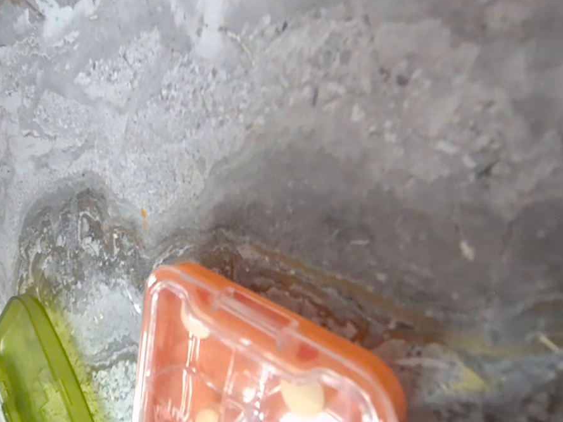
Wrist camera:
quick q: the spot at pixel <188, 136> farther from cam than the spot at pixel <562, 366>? Yep.
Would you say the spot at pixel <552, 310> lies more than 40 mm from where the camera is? Yep.
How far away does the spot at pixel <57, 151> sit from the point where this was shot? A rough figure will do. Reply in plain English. 162 mm or so.
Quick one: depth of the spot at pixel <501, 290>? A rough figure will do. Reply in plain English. I'd say 88 mm.
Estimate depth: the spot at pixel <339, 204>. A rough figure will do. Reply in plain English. Close to 102 mm.
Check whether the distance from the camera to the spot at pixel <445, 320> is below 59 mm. Nope.
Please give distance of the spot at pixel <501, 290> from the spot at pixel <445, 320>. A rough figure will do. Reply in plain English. Approximately 11 mm.
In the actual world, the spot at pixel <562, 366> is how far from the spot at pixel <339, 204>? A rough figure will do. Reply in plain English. Best guess: 48 mm.
